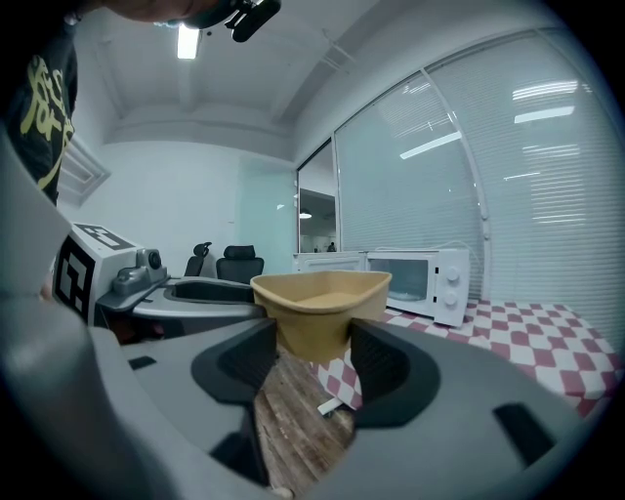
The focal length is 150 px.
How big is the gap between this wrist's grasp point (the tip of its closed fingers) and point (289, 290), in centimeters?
5.4

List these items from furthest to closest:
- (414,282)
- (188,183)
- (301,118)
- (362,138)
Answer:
(301,118)
(188,183)
(362,138)
(414,282)

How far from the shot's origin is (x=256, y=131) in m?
1.87

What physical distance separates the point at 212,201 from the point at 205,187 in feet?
0.72

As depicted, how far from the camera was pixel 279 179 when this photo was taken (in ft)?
6.53

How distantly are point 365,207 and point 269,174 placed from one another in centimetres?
150.7

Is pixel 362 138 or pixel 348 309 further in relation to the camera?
pixel 362 138

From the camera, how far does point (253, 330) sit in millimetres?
72

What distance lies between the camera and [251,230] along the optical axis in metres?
1.76

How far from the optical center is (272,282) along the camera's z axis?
148 mm

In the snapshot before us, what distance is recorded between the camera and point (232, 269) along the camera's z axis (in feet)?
4.50

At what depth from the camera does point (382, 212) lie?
0.97 m

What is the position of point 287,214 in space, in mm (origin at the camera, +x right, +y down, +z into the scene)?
(-343, -452, 2010)

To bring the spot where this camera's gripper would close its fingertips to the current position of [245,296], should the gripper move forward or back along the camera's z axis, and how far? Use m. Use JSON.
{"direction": "forward", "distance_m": 0.048}

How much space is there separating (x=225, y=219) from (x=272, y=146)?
1.34 meters

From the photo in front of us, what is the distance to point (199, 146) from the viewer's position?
57.50 inches

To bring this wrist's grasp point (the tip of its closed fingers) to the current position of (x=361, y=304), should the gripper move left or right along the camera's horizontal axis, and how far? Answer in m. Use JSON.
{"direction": "right", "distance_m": 0.043}

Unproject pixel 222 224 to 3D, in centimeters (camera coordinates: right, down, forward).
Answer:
(-108.5, -27.1, 159.9)

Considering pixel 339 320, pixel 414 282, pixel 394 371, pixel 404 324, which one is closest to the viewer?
pixel 394 371

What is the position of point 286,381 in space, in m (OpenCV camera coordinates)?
(-0.190, 1.006, 0.855)

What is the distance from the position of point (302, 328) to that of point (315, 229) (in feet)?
6.10

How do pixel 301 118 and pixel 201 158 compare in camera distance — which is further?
pixel 301 118

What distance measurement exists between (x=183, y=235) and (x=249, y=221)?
2.709 ft

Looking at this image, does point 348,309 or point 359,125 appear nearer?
point 348,309

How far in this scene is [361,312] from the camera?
10.0 centimetres

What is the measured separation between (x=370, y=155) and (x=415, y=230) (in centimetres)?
70.1

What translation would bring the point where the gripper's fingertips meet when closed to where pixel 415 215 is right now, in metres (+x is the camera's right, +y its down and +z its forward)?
(0.634, -0.243, 0.666)
